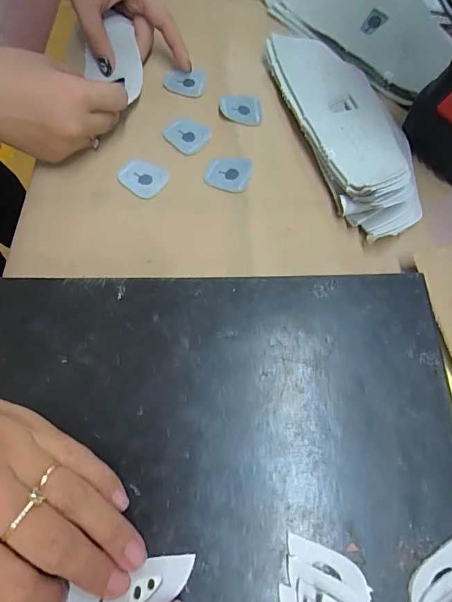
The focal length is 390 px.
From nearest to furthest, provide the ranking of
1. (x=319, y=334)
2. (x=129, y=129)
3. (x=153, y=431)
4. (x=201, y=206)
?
1. (x=153, y=431)
2. (x=319, y=334)
3. (x=201, y=206)
4. (x=129, y=129)

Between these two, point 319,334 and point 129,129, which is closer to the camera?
point 319,334

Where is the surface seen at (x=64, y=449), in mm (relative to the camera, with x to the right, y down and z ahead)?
(-78, 72, 186)

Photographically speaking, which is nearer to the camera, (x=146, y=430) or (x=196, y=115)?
(x=146, y=430)

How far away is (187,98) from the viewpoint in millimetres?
360

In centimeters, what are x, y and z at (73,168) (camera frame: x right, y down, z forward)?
(-12.8, -11.1, 32.5)

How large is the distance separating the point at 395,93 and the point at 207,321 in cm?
29.6

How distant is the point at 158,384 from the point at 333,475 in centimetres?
11.0

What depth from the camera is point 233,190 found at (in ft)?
1.036

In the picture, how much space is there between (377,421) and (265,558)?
95 millimetres

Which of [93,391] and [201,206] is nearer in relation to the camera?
[93,391]

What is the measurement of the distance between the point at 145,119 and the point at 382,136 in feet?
0.673

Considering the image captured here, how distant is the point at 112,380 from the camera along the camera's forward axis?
0.759 feet

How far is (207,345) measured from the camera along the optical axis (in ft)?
0.792

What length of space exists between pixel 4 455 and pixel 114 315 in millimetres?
101

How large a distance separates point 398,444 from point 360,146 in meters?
0.221

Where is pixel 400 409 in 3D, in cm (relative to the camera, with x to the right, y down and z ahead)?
(10.1, 6.3, 22.4)

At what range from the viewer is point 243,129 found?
13.56 inches

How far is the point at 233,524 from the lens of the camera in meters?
0.200

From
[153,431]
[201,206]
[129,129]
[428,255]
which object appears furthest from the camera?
[129,129]

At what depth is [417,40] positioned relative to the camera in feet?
1.229

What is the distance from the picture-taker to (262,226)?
0.307 metres

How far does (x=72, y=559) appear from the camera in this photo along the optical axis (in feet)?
0.528
